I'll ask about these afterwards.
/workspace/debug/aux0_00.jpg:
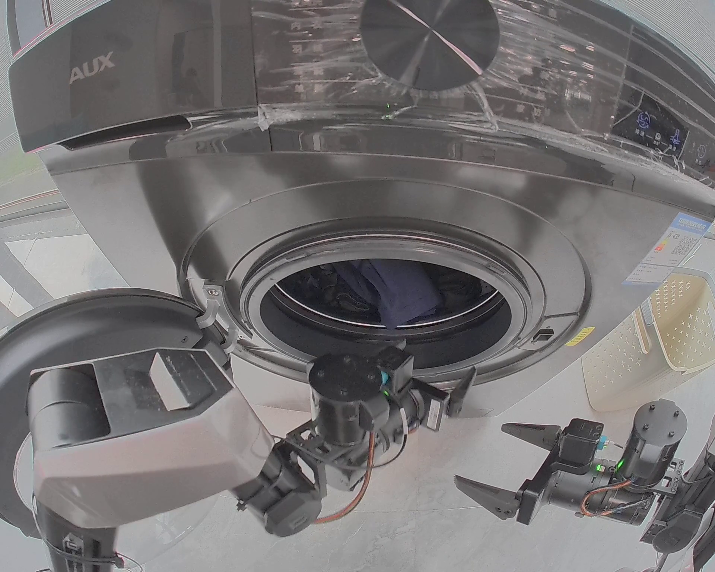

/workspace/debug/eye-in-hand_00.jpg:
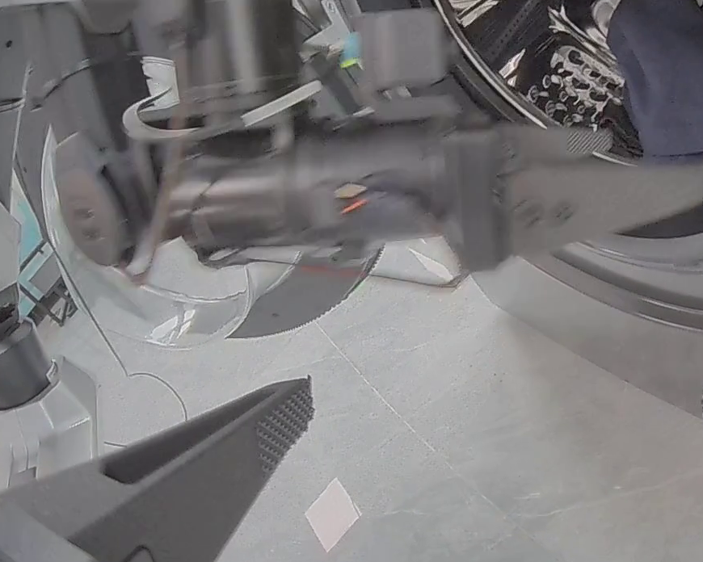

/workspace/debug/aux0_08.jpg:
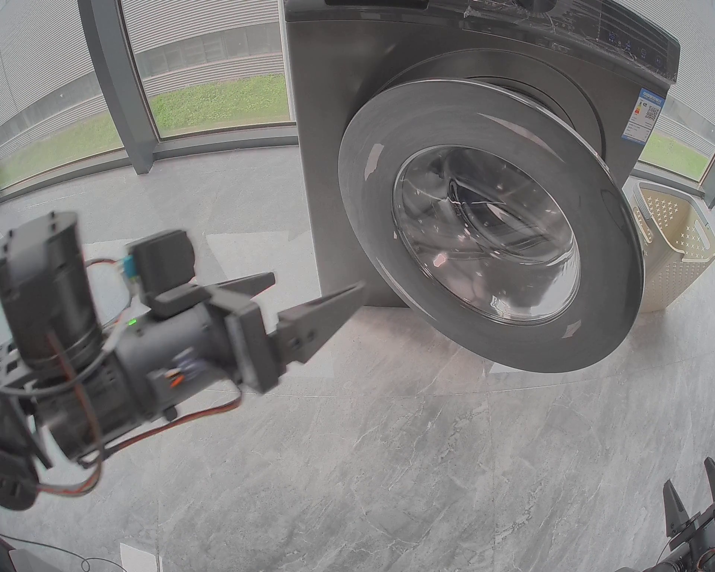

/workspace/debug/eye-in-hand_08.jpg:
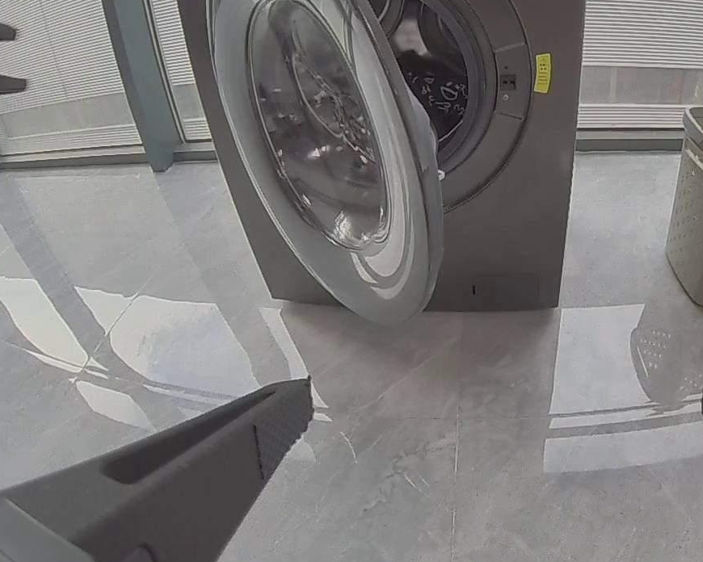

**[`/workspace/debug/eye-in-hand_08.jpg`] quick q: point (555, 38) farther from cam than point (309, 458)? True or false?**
False.

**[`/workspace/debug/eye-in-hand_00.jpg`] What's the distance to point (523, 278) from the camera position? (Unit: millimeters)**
Around 443 millimeters.

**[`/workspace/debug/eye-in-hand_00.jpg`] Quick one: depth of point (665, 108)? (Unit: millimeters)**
Around 216 millimeters.

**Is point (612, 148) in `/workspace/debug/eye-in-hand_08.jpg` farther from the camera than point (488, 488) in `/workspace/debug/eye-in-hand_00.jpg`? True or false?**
True.

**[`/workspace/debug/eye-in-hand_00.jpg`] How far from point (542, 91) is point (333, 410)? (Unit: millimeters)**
Around 644 millimeters.

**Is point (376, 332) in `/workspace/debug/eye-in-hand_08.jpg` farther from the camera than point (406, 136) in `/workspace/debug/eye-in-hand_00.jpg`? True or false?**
True.

